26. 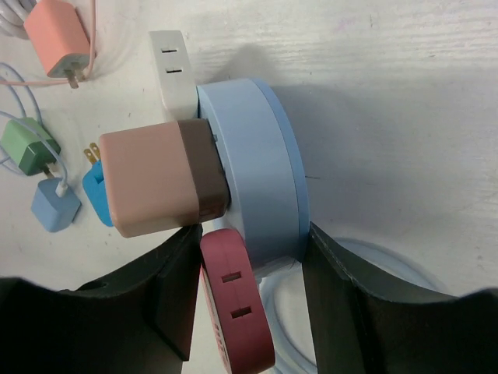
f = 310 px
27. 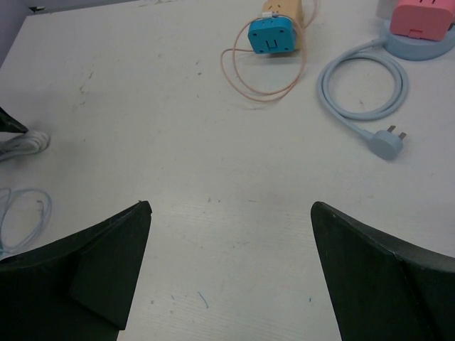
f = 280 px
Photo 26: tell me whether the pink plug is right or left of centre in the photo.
Left
